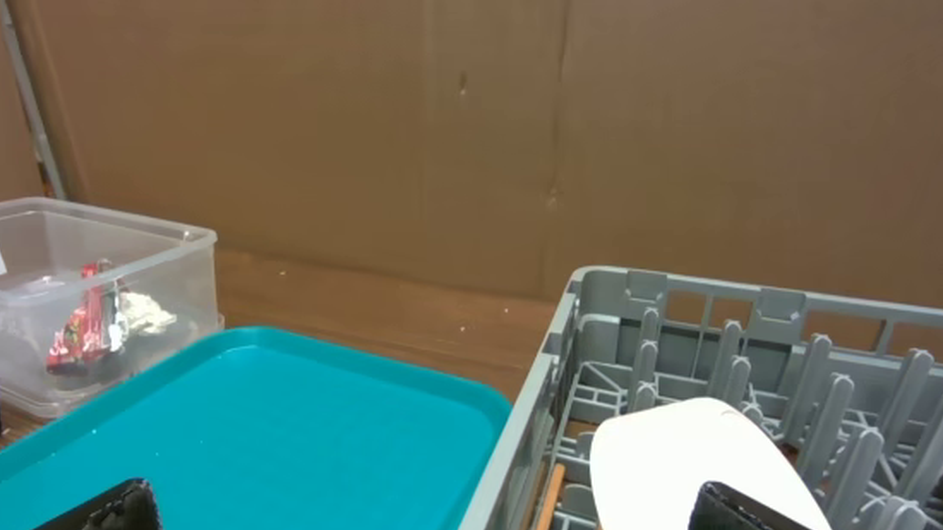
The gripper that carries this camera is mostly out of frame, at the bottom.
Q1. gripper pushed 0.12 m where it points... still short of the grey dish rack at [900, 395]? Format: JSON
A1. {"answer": true}

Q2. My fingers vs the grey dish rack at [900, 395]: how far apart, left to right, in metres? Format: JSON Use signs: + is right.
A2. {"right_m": 0.313}

